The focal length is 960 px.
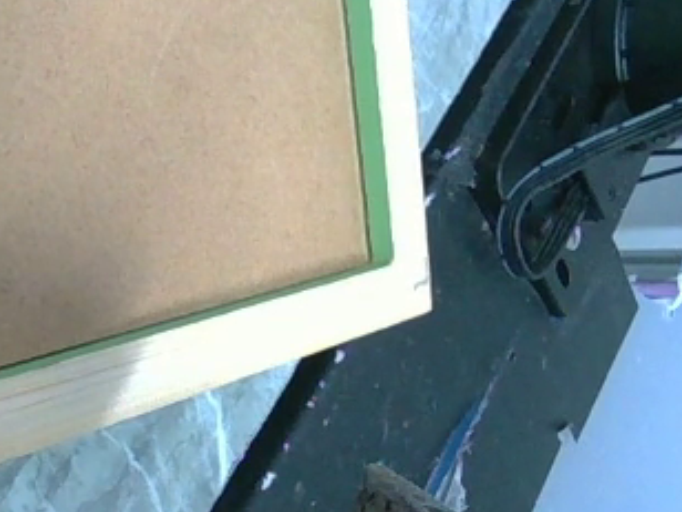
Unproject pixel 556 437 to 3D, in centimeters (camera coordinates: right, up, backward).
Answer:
(7.3, -6.4, -34.7)

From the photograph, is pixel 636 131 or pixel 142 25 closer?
pixel 142 25

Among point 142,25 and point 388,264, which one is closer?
point 142,25

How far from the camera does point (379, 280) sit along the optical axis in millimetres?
245

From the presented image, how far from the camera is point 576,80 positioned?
0.342 metres

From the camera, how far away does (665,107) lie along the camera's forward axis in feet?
1.111

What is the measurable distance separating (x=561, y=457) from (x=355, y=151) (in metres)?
0.159

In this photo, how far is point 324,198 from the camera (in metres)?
0.241

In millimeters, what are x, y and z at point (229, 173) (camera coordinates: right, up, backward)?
(-25, 18, -216)

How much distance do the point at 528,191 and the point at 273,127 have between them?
4.46 inches

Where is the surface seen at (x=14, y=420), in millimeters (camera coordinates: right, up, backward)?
(-58, -29, -163)

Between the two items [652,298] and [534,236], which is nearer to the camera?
[534,236]

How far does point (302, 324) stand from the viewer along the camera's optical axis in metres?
0.223

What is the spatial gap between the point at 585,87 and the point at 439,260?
0.291 feet

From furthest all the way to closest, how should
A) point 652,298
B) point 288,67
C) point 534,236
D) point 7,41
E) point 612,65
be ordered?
point 652,298 > point 612,65 > point 534,236 > point 288,67 > point 7,41

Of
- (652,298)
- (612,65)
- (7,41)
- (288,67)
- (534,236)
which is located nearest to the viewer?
(7,41)

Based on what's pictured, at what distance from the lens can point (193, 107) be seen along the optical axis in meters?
0.209

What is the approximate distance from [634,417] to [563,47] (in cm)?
15.0

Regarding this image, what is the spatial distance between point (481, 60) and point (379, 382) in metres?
0.114

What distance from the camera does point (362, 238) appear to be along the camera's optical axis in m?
0.252

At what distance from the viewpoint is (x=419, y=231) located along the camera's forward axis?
0.257 meters

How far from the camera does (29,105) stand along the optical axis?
6.94 inches

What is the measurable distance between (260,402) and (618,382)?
0.636 ft
